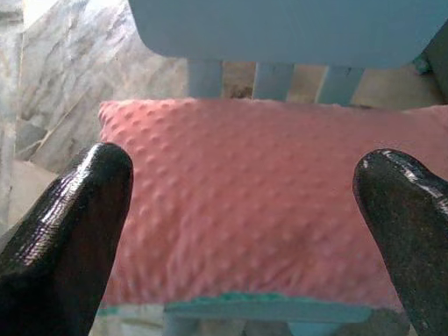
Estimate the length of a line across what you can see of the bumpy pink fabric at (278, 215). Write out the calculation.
True span ≈ 20.1 cm
Endpoints: (277, 292), (280, 103)
Span in pixels = √((280 - 277)² + (292 - 103)²) = 189 px
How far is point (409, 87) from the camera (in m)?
1.012
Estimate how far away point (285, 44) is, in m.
0.397
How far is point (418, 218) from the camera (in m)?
0.076
